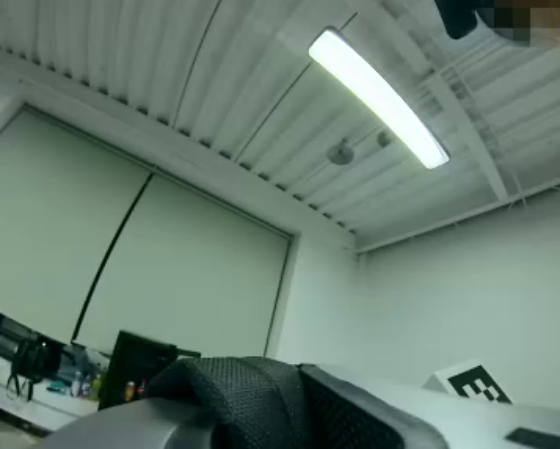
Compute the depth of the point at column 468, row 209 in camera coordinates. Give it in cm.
195.6cm
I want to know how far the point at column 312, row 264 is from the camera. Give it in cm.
271.4cm
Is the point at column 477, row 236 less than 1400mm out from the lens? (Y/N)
N
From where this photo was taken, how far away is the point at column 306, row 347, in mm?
2276mm
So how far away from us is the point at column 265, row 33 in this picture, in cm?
137.1cm
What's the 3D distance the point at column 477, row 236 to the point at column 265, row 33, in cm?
254.4cm
